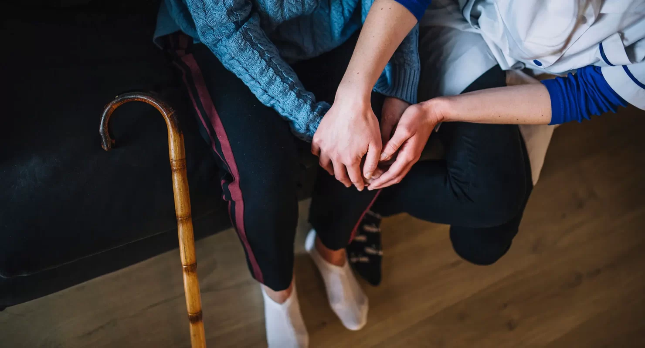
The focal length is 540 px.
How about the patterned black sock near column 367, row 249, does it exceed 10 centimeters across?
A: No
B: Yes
A
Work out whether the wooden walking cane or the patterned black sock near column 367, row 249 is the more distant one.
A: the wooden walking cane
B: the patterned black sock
B
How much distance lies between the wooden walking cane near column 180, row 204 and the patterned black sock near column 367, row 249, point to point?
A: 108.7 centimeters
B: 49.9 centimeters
B
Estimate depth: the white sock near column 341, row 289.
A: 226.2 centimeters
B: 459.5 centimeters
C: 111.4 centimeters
C
